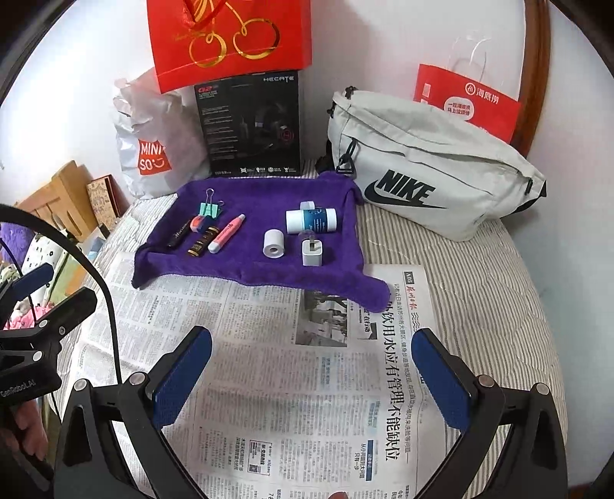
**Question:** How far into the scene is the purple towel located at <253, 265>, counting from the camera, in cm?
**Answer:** 29.0 cm.

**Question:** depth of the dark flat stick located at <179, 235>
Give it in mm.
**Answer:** The depth is 360 mm.

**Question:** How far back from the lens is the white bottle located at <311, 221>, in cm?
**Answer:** It's about 34.5 cm away.

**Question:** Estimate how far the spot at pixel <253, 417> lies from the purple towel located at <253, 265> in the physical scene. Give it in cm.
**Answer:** Approximately 18.1 cm.

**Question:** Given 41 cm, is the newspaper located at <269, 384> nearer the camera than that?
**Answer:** yes

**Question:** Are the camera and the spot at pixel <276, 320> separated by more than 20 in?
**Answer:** no

